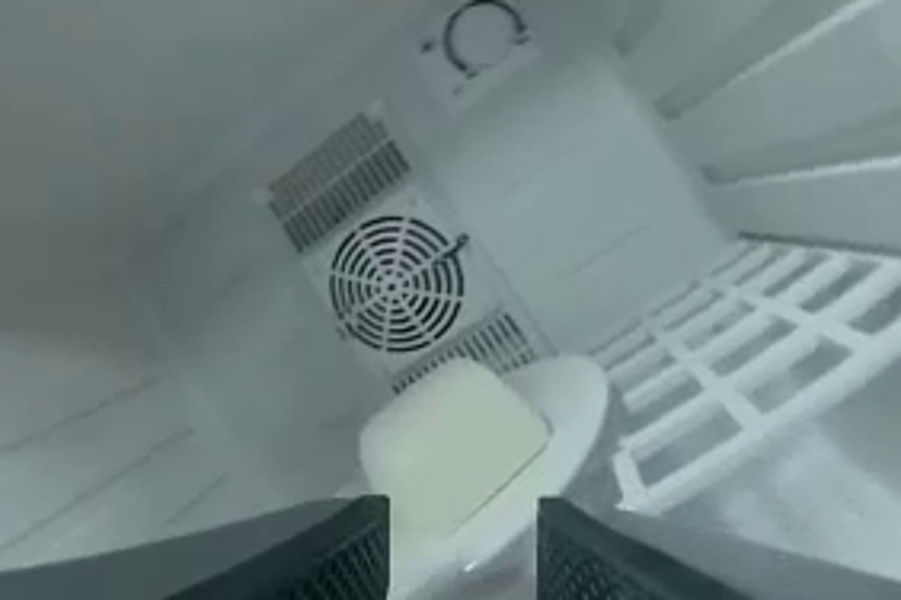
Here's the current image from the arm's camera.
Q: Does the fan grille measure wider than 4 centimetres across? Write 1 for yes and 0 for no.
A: 1
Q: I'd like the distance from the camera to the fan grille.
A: The depth is 27.6 centimetres.
